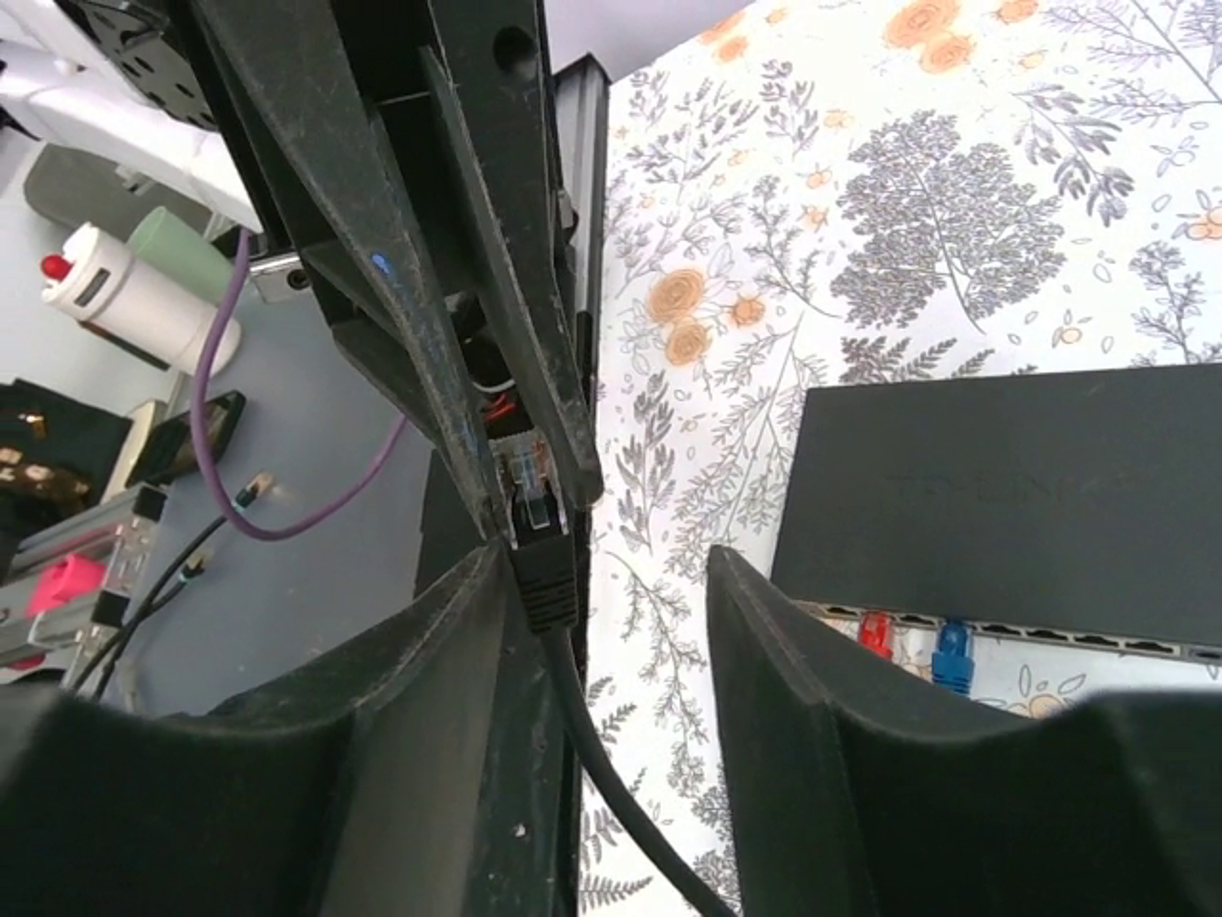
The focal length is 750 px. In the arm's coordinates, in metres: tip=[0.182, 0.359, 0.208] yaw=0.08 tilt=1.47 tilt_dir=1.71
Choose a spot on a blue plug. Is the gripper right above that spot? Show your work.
Blue plug: pixel (951, 658)
Going straight down, the gripper lands at: (871, 752)
Error right in the image ~ 0.039 m
Error up in the image ~ 0.024 m
Image right, in the arm's axes = (cos(yaw), sin(yaw)) = (cos(0.08), sin(0.08)) = (0.997, 0.080)
Image up, in the arm's axes = (-sin(yaw), cos(yaw)) = (-0.080, 0.997)
Move = error right * image right + error up * image up = 0.039 * (0.997, 0.080) + 0.024 * (-0.080, 0.997) = (0.037, 0.027) m
New position = tip + move = (0.182, 0.359) + (0.037, 0.027) = (0.219, 0.386) m
Distance to move = sqrt(0.037**2 + 0.027**2) = 0.046 m
Lined up (within 0.02 m)? 0.046 >= 0.02, so no
